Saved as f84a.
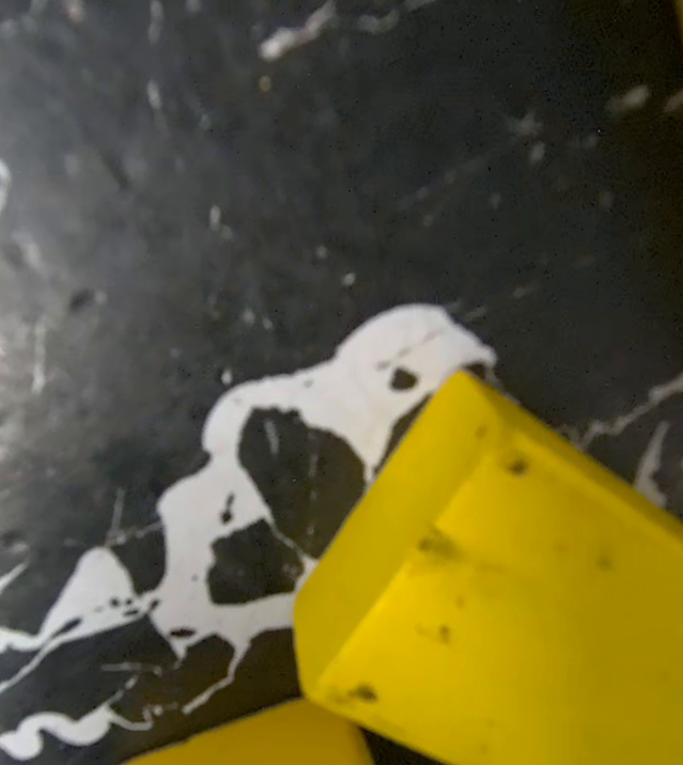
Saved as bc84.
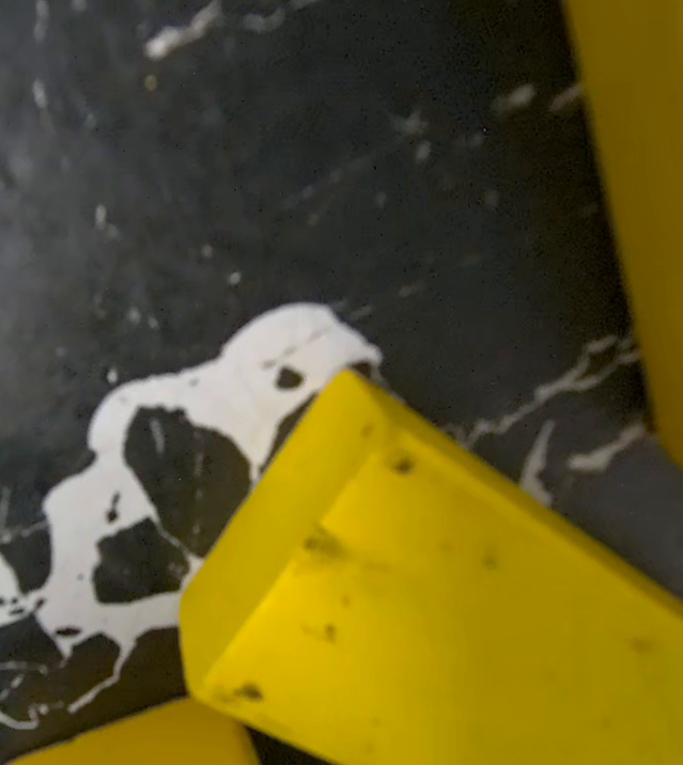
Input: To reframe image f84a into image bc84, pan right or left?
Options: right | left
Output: right
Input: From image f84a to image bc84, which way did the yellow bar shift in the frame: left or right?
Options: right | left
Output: left
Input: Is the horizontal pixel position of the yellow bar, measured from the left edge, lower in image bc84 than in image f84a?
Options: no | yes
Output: yes
